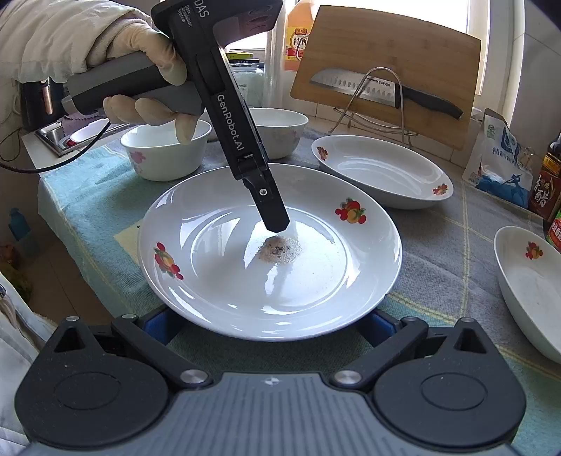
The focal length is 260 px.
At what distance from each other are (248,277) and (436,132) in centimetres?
41.3

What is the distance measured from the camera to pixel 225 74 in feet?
0.413

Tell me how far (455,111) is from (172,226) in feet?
1.463

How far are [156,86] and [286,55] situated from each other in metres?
0.517

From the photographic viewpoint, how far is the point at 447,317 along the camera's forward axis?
151 millimetres

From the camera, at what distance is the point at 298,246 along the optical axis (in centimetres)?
18.2

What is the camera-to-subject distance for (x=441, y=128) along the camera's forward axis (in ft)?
1.141

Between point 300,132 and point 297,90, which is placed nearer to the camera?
point 300,132

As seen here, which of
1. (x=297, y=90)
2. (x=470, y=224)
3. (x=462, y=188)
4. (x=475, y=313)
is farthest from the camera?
(x=297, y=90)

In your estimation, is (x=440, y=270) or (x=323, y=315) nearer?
(x=323, y=315)

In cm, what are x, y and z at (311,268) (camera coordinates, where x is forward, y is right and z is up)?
(16.7, 2.7, -1.8)

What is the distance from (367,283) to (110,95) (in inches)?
8.96

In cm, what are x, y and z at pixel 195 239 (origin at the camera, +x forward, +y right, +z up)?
(17.7, -5.2, 0.1)

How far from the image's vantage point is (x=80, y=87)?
0.475ft

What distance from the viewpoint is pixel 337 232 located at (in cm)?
19.4

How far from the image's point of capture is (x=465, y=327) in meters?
0.069

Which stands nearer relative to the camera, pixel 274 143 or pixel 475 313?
pixel 475 313

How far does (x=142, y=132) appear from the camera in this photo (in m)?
0.286

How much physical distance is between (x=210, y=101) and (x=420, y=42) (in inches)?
18.57

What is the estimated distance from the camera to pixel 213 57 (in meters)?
0.123

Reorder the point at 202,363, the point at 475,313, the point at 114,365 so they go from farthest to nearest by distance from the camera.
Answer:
the point at 475,313 > the point at 202,363 > the point at 114,365

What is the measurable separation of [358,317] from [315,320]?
26mm

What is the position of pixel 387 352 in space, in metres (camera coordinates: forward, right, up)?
(0.066, 0.034, -0.033)
